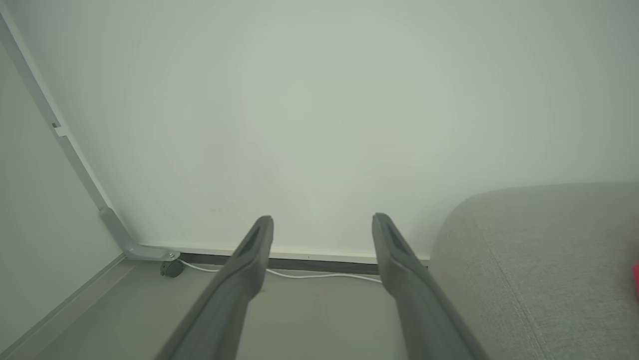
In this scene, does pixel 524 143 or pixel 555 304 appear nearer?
pixel 555 304

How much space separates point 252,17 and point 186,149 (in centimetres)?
35.4

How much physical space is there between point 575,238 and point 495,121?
29.4 centimetres

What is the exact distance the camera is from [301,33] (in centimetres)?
45.1

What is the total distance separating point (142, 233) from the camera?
0.85 meters

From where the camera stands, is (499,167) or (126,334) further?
(126,334)

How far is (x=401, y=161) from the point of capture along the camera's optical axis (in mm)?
533

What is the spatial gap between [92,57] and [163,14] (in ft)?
0.78

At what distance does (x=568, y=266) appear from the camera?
0.709 feet

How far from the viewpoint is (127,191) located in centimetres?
76.0

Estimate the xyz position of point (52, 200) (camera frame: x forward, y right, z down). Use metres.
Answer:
(0.643, -0.726, 0.003)

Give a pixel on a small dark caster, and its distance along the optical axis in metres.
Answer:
(172, 268), 0.803 metres

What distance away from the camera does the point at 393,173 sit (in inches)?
21.74

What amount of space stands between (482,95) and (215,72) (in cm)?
53.1

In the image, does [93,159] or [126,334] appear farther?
[93,159]

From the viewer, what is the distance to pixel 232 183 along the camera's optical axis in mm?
660

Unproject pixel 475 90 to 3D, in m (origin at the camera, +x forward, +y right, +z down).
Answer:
(0.437, 0.281, -0.196)

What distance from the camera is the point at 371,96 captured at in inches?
18.96
